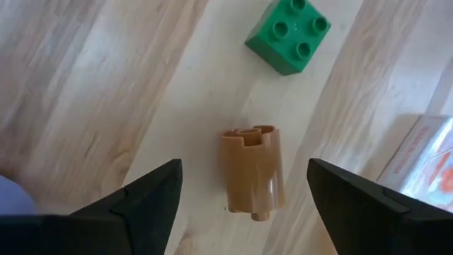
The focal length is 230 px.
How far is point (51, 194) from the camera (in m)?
0.10
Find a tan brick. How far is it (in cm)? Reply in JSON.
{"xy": [253, 170], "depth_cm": 10.5}
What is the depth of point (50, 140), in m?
0.10
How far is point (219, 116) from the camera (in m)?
0.12
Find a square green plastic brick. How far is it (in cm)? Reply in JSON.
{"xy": [289, 34], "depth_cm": 10.8}
